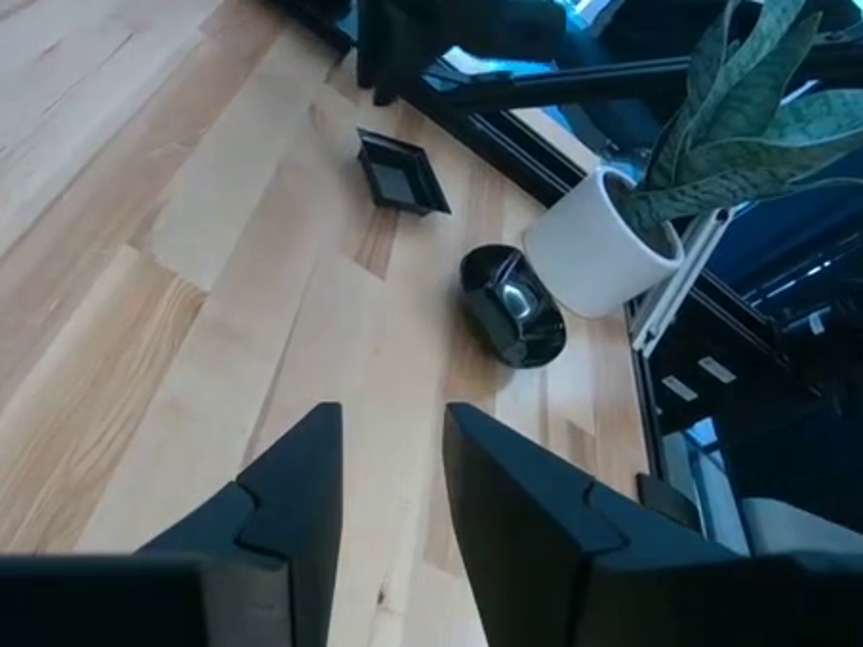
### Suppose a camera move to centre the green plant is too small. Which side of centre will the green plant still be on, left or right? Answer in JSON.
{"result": "right"}

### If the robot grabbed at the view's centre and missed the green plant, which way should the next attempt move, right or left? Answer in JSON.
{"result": "right"}

